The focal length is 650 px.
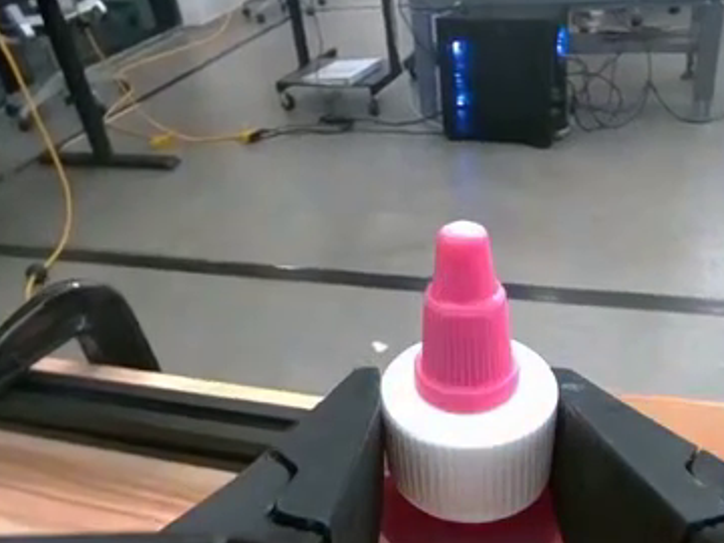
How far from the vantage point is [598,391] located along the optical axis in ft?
0.301

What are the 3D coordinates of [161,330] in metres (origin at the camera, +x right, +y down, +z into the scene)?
(-0.523, 0.157, 1.749)

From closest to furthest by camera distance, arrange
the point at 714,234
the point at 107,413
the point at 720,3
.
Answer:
the point at 107,413
the point at 714,234
the point at 720,3

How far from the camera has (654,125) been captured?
95.72 inches

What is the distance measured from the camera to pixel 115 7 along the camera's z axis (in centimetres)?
404.8

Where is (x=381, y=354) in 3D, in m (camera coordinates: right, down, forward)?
(0.049, 0.198, 1.541)

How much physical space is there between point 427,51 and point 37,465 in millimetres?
2594

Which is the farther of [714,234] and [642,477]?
[714,234]

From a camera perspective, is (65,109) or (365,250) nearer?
(365,250)

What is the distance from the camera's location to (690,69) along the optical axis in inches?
106.70

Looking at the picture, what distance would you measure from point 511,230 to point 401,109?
119.1 centimetres

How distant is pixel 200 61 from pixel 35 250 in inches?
84.34

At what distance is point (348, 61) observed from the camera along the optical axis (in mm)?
3136

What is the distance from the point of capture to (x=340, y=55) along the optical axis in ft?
10.928

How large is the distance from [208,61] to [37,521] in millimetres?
4054

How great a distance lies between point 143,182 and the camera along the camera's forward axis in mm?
2617

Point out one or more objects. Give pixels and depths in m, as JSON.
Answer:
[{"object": "red food coloring bottle", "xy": [467, 403], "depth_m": 0.086}]

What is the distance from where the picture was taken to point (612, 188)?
2066 mm
